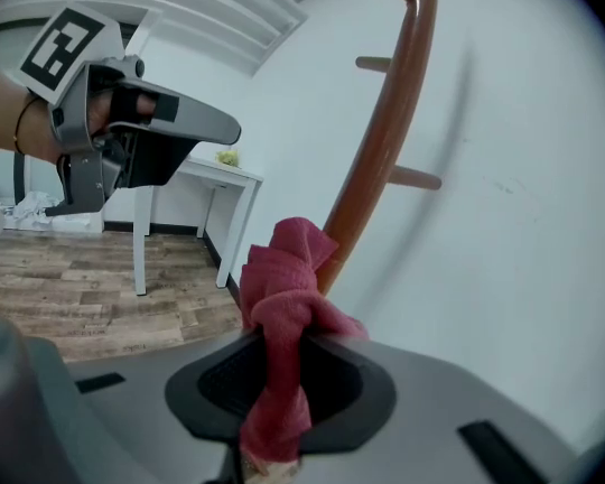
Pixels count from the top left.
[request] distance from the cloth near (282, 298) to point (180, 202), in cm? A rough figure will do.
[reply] roughly 140 cm
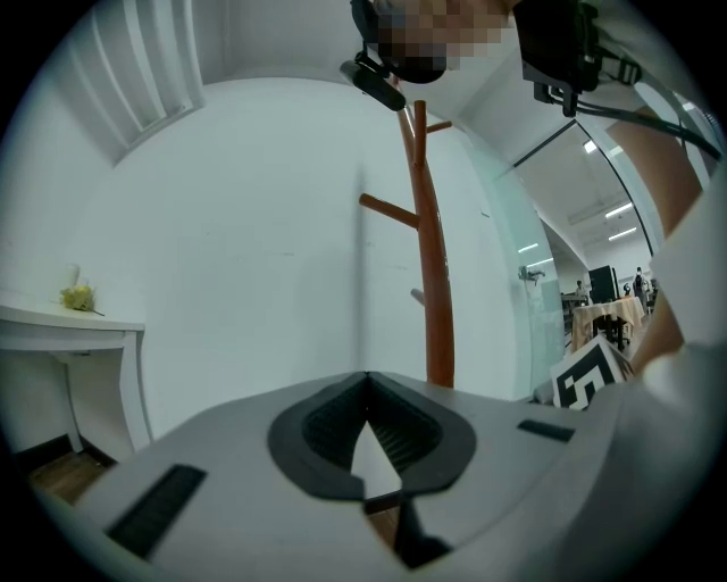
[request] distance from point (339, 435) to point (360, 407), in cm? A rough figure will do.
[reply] roughly 2 cm
